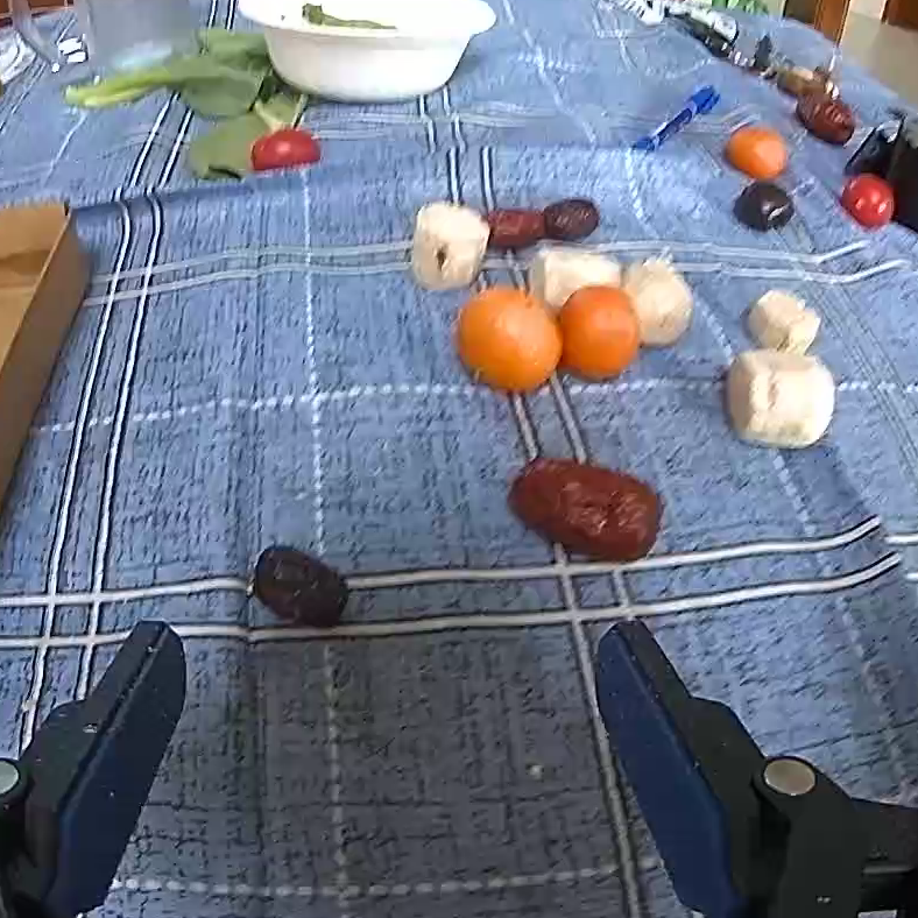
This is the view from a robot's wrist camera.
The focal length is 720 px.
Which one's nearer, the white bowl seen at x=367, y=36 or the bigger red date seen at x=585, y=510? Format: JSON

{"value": "bigger red date"}

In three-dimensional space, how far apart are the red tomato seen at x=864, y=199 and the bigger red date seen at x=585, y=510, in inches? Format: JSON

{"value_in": 10.6}

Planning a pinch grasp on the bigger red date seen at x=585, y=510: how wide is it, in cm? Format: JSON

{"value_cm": 2.7}

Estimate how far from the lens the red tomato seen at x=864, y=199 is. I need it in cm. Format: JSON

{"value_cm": 30.4}

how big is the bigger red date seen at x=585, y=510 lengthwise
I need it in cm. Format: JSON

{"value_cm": 4.5}

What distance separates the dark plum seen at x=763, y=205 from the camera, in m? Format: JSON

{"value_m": 0.300}

